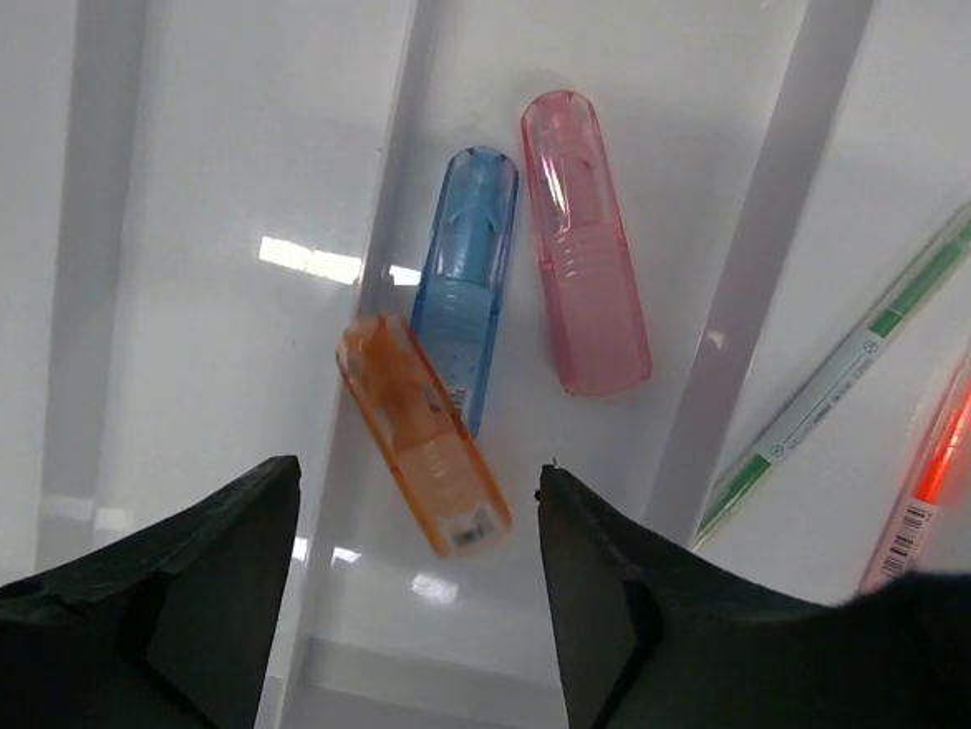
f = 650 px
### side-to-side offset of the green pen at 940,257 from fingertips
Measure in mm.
153 millimeters to the right

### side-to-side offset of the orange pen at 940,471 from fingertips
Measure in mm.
164 millimeters to the right

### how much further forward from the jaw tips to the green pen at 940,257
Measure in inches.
2.9 inches

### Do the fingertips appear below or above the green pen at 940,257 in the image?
below

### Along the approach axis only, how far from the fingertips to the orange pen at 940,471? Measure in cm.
3.2 centimeters

